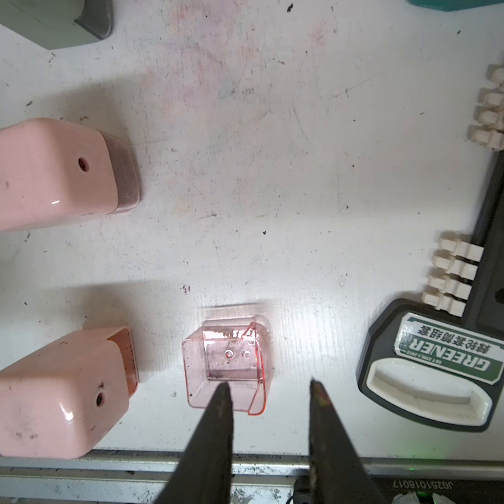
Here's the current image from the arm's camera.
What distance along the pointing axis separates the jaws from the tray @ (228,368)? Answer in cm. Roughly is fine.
11
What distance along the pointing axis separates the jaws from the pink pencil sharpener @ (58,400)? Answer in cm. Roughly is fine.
6
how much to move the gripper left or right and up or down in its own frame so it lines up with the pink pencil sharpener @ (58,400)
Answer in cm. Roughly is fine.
left 13; down 8
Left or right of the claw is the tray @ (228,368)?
left
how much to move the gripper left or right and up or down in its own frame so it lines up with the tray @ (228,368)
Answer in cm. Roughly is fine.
left 3; down 11
